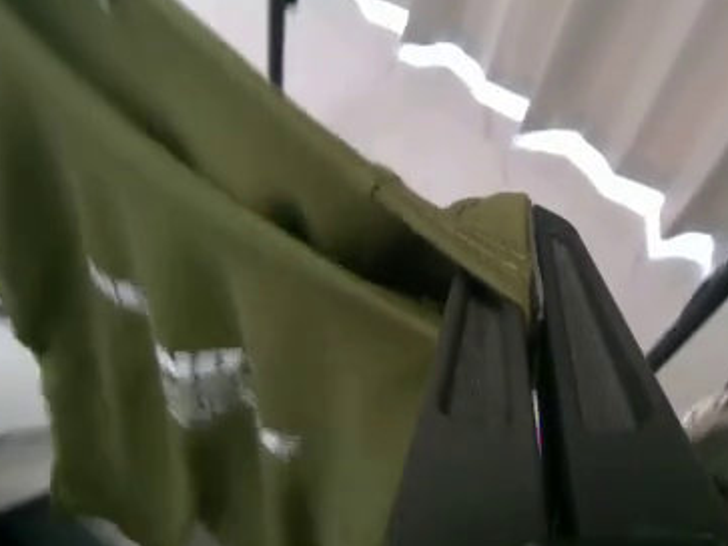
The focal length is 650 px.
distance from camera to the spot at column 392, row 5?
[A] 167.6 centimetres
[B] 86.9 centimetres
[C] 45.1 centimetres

[A]

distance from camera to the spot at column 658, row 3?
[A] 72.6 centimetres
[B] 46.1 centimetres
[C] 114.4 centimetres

[C]

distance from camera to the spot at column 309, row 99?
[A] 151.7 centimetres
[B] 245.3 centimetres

[A]

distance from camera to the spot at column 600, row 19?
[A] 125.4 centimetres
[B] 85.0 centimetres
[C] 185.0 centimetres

[A]

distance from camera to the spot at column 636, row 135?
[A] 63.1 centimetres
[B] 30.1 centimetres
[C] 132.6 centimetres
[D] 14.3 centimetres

[C]

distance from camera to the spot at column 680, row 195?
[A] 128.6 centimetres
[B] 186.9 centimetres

[A]

